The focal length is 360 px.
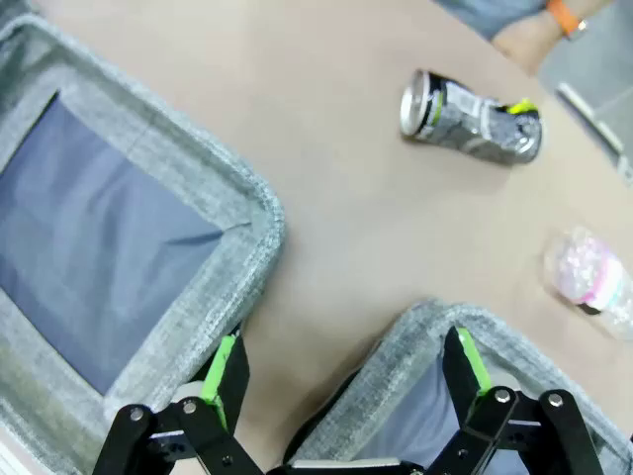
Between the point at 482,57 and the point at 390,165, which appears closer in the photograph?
the point at 390,165

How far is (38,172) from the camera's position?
23.2cm

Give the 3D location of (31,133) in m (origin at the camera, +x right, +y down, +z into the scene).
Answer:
(-0.242, -0.099, 0.234)

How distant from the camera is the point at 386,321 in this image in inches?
9.70

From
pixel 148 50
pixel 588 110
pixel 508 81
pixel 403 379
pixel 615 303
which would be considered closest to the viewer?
pixel 403 379

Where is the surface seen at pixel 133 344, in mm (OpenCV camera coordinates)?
(-124, 67, 225)

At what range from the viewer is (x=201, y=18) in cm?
26.8

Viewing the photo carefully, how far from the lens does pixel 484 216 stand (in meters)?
0.26

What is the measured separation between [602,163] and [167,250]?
0.41m

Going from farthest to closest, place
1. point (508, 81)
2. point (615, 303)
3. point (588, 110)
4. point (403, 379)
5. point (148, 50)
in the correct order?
point (588, 110)
point (508, 81)
point (148, 50)
point (615, 303)
point (403, 379)

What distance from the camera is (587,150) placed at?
283 millimetres

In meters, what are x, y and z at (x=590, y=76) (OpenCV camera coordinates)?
(1.497, -0.920, 1.362)

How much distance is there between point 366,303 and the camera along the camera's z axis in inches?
9.71

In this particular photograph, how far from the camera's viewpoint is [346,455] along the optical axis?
0.16 meters

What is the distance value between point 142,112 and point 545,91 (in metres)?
0.36

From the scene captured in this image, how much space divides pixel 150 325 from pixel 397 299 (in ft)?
0.56

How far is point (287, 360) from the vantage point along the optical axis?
9.34 inches

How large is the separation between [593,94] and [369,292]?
197.8cm

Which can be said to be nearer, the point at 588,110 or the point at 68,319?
the point at 68,319

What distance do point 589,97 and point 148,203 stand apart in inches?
79.63

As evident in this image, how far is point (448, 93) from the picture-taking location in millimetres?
220

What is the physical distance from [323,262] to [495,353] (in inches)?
5.06

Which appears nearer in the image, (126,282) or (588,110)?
(126,282)
